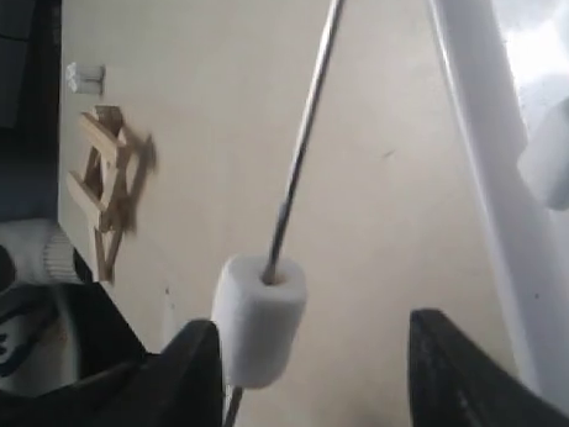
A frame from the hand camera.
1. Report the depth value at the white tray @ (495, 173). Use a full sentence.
The camera depth at the white tray @ (495, 173) is 19.3 centimeters.
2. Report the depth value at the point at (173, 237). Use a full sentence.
The camera depth at the point at (173, 237) is 45.7 centimeters.
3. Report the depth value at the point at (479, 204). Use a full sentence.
The camera depth at the point at (479, 204) is 19.8 centimeters.
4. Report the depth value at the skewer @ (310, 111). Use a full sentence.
The camera depth at the skewer @ (310, 111) is 28.7 centimeters.
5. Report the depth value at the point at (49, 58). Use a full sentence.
The camera depth at the point at (49, 58) is 159.1 centimeters.
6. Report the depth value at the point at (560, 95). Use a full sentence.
The camera depth at the point at (560, 95) is 17.7 centimeters.
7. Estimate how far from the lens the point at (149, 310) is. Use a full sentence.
The point at (149, 310) has a depth from the camera of 50.9 centimeters.
